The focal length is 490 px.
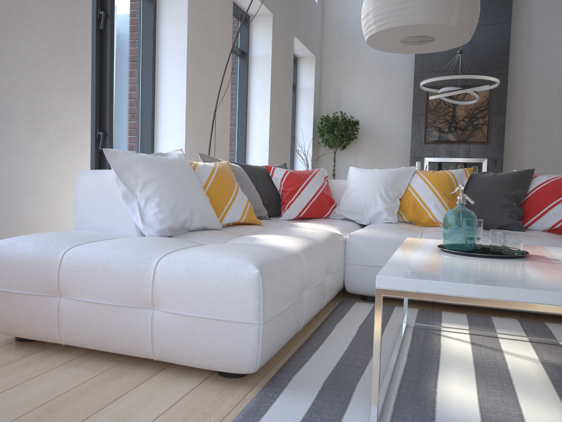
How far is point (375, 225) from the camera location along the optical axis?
319 centimetres

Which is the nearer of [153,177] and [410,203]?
[153,177]

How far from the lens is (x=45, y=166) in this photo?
305 cm

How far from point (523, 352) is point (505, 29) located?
741cm

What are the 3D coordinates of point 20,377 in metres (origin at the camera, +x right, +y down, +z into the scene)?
(-0.89, 0.57, 1.66)

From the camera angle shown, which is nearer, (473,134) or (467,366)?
(467,366)

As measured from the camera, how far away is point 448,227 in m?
1.89

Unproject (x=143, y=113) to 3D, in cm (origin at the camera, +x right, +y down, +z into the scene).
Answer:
(-133, -94, 471)

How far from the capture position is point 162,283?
66.4 inches

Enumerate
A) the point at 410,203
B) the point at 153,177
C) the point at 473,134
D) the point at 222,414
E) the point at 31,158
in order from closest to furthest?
the point at 222,414, the point at 153,177, the point at 31,158, the point at 410,203, the point at 473,134

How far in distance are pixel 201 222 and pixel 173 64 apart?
273 centimetres

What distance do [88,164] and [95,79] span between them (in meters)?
1.01

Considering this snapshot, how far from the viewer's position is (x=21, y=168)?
2.87m

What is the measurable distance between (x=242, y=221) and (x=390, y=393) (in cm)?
141

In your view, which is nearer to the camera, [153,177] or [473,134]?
[153,177]

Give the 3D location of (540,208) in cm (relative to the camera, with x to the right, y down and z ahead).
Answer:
(164, -2, 308)

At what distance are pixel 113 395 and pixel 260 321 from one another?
1.71 feet

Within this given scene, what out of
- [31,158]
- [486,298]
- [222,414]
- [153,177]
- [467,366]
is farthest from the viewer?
[31,158]

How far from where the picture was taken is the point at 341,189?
377cm

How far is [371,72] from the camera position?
901 cm

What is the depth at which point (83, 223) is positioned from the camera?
7.95 feet

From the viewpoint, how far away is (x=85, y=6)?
331cm

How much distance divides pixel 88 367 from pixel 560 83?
8641 mm
